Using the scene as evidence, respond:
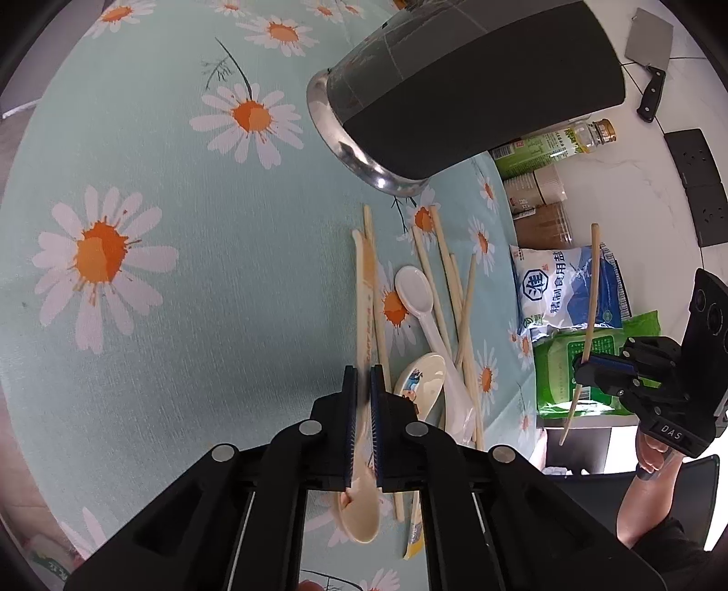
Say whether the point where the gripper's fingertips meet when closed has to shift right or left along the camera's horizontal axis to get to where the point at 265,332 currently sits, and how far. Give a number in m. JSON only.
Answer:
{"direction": "left", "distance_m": 0.040}

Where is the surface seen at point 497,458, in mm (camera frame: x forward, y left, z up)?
(62, -36, -42)

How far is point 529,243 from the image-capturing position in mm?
324

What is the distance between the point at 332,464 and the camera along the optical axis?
2.64 inches

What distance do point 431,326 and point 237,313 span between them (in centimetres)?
11.0

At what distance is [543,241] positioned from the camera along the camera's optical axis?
0.308 meters

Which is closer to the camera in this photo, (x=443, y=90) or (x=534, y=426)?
(x=443, y=90)

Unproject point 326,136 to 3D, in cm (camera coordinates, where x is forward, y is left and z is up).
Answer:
(14.0, 2.3, 9.7)

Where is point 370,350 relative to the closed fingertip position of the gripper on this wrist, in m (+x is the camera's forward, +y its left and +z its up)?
(0.011, -0.002, 0.011)

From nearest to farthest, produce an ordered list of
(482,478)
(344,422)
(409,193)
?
(482,478)
(344,422)
(409,193)

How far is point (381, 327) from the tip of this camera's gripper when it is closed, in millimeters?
32

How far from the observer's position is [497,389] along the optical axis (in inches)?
9.65

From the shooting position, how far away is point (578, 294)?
291 mm

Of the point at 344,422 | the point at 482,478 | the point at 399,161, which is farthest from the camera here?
the point at 399,161

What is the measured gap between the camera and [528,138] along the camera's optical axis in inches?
11.78

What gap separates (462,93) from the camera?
99 millimetres

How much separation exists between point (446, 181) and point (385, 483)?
243 mm

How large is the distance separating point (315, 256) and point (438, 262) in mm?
104

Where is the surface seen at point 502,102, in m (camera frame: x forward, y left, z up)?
(0.096, -0.065, 0.096)

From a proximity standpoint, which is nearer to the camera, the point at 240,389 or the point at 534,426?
the point at 240,389

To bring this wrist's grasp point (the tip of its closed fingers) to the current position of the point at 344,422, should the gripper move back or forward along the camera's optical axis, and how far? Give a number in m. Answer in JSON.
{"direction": "back", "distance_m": 0.047}

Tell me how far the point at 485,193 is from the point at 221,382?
324 mm

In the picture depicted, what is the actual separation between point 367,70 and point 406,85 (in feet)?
0.086

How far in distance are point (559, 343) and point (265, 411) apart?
0.387 meters

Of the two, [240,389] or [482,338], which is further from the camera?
[482,338]

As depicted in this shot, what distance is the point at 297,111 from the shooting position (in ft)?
0.429

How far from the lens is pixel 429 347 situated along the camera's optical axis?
16.8cm
